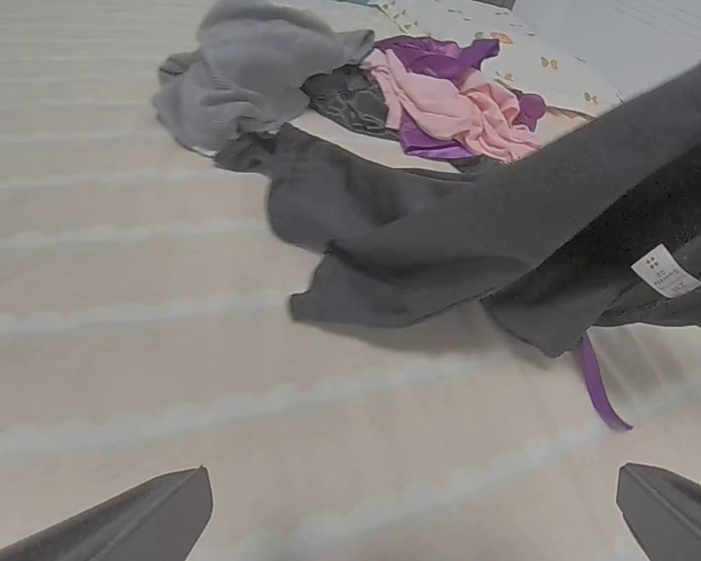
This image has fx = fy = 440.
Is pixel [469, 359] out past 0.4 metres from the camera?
no

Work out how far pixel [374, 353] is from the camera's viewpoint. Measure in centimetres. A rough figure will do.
29 centimetres or so.

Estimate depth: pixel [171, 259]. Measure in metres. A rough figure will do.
Roughly 0.31 metres from the viewpoint.

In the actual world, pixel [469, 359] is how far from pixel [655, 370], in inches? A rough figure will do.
Looks like 7 inches.

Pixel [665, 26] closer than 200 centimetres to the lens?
yes

